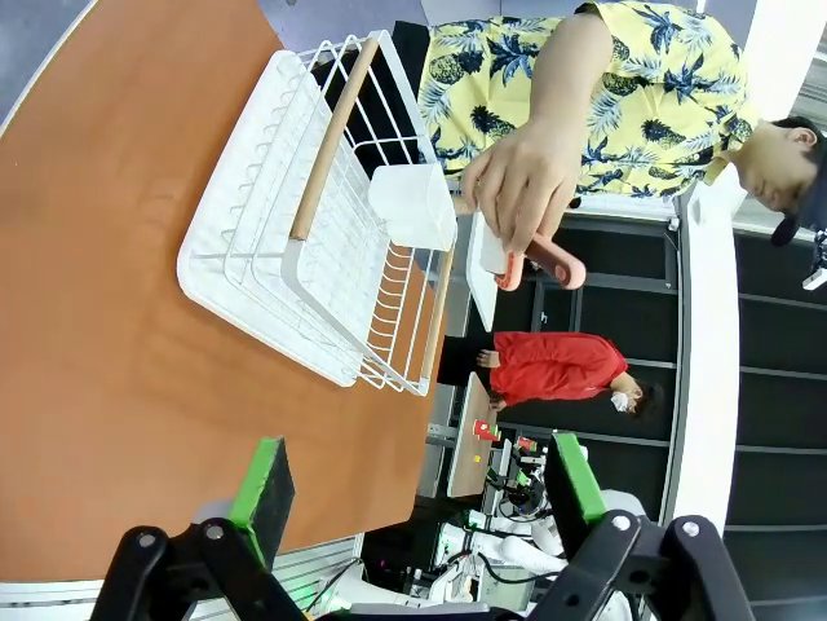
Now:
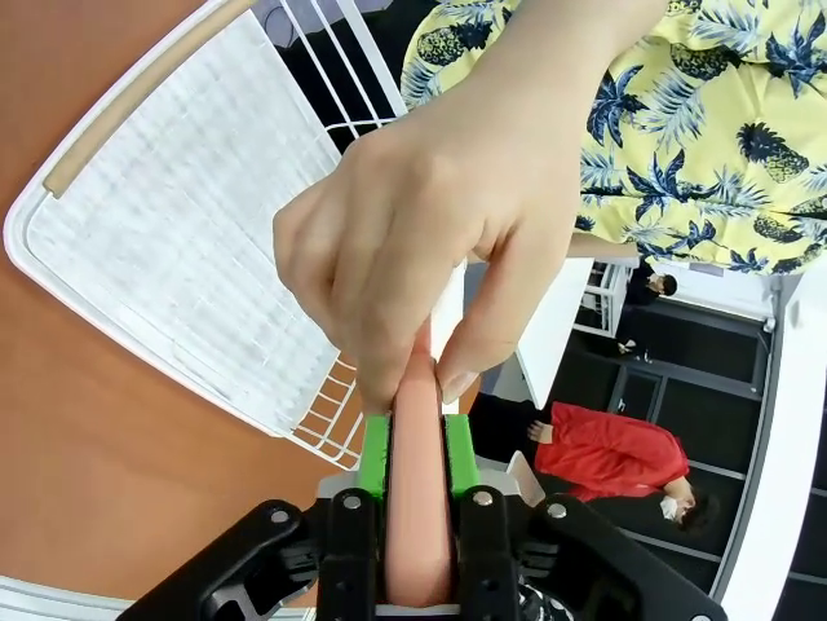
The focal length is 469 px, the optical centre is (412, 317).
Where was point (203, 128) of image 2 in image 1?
[283, 161]
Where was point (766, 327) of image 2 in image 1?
[671, 226]
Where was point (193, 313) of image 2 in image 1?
[294, 305]
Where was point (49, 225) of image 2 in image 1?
[205, 261]
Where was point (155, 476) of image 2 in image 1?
[286, 440]
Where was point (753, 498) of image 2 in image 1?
[687, 384]
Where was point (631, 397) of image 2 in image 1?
[551, 309]
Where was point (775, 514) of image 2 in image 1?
[711, 394]
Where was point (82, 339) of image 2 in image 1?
[235, 344]
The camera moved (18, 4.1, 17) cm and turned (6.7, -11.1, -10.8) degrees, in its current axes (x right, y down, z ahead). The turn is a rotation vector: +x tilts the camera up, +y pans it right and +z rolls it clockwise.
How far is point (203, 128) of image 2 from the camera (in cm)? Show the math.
Same point in image 1: (283, 161)
Lens distortion: too large to triangulate
Depth: about 38.7 cm
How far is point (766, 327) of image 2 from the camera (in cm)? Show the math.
Same point in image 1: (671, 226)
Lens distortion: too large to triangulate
Depth: about 416.4 cm
